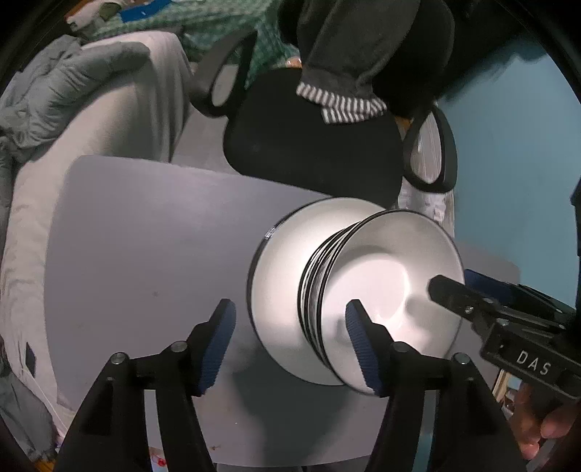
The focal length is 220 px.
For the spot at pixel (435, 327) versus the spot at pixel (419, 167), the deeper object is the spot at pixel (419, 167).
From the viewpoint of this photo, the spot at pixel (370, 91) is 49 cm away.
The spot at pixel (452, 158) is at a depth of 38 cm.
